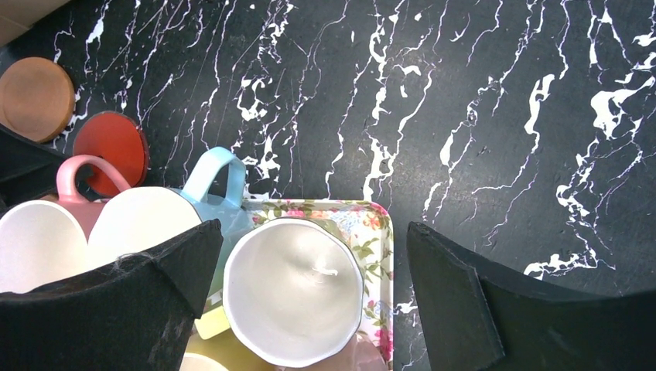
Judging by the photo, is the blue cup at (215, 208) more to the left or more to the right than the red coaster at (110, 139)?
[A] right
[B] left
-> A
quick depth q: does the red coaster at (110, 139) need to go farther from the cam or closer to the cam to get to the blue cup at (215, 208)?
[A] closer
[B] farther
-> A
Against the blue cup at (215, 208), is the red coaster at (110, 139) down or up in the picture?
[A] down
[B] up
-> B
